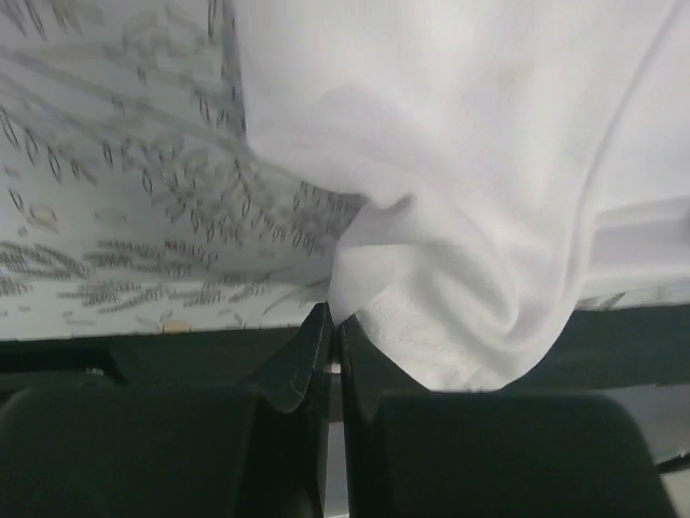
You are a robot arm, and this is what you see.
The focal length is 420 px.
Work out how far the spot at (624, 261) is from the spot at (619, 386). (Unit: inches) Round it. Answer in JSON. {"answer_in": 9}
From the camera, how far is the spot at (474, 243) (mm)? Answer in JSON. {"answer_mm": 128}
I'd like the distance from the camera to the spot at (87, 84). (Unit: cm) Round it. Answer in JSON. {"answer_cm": 9}
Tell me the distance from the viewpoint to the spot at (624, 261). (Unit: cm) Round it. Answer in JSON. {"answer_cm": 17}
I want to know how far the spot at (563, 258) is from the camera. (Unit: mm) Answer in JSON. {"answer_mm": 150}
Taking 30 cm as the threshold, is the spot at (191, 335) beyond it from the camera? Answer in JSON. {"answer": false}
